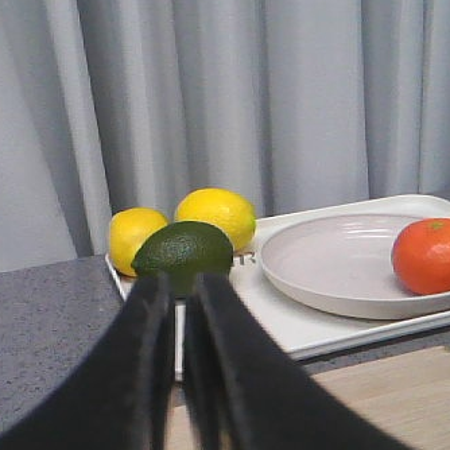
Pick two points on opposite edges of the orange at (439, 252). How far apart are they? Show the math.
Actual size ≈ 5.8 cm
Edges: (435, 218), (444, 291)
Size in pixels = √((444 − 435)² + (291 − 218)²) = 74 px
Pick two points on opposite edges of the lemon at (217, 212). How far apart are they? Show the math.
Actual size ≈ 7.6 cm
Edges: (186, 196), (254, 231)
Size in pixels = √((254 − 186)² + (231 − 196)²) = 76 px
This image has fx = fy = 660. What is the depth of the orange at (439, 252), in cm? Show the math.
Distance = focal length × actual size / size in pixels = 660 × 5.8 / 74 = 51.7 cm
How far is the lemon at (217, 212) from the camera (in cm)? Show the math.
Distance = focal length × actual size / size in pixels = 660 × 7.6 / 76 = 66.0 cm
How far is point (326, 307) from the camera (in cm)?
50.7
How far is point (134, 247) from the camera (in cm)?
59.4
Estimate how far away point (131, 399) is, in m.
0.076
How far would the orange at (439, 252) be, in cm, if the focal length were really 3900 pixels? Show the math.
Distance = focal length × actual size / size in pixels = 3900 × 5.8 / 74 = 305.7 cm
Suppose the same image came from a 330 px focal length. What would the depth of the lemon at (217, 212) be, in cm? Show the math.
Distance = focal length × actual size / size in pixels = 330 × 7.6 / 76 = 33.0 cm
